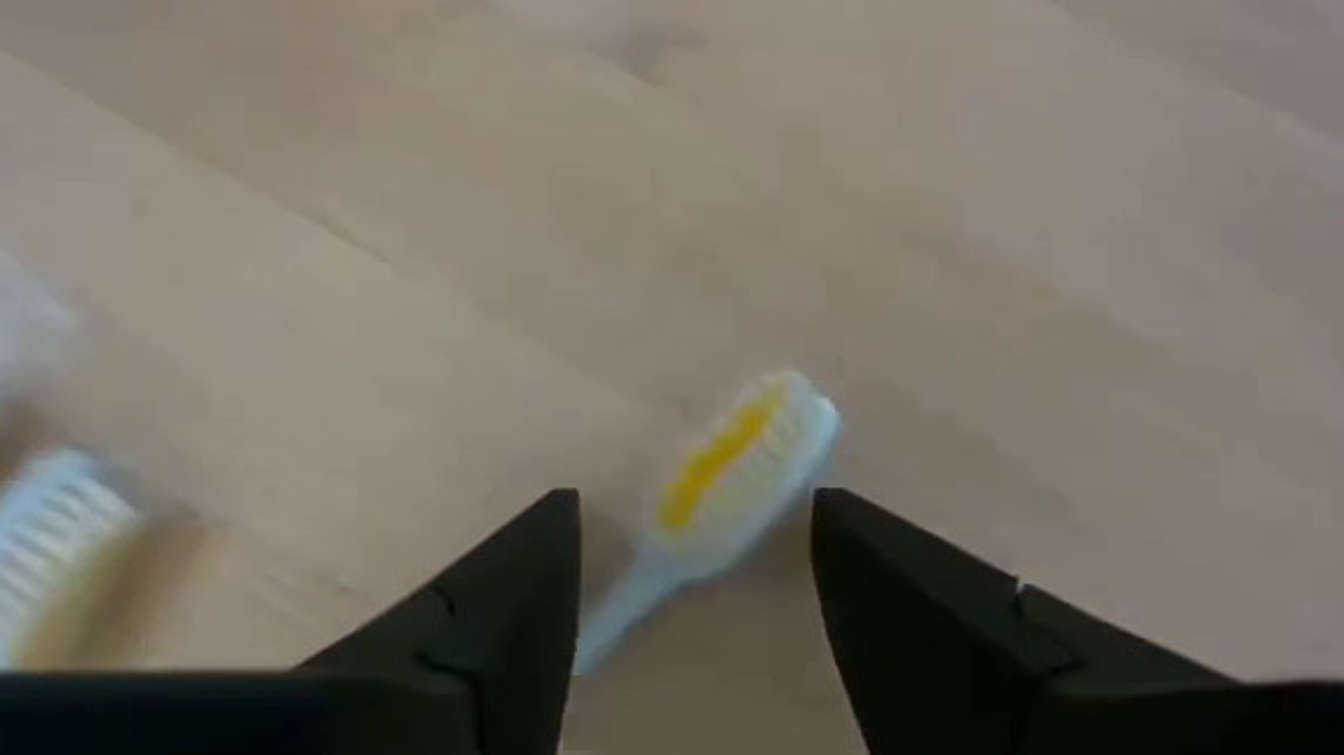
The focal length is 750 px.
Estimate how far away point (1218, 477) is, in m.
0.116
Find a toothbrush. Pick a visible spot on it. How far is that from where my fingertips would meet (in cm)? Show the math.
Where the fingertips would meet: pixel (695, 514), depth ≈ 10.9 cm
Toothbrush: pixel (747, 474), depth ≈ 10.9 cm
Forward = object depth − fingertip depth = 10.9 − 10.9 = 0.0 cm
Right of the fingertips ≈ 0.8 cm
Down from the fingertips ≈ -0.6 cm
Distance = √(forward² + right² + down²) = √(0.0² + 0.8² + (-0.6)²) = 1.0 cm
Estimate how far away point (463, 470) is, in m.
0.119
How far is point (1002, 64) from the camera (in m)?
0.130
